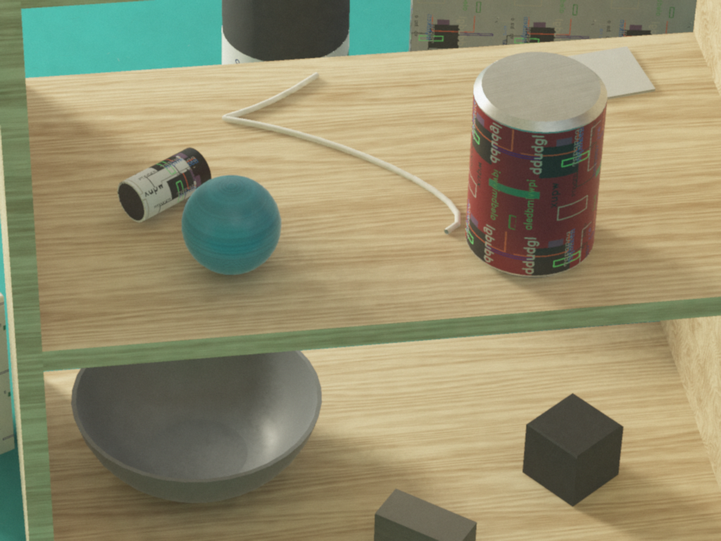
depth of the ball at (x=231, y=225) = 1.6 m
estimated depth of the battery at (x=163, y=184) = 1.7 m
the can at (x=535, y=163) range from camera = 1.6 m
estimated depth of the spot at (x=427, y=144) = 1.8 m
viewer distance to the spot at (x=346, y=379) = 1.9 m
the battery at (x=163, y=184) to the can at (x=535, y=163) straight line = 0.2 m
the bowl at (x=198, y=421) observed depth = 1.9 m
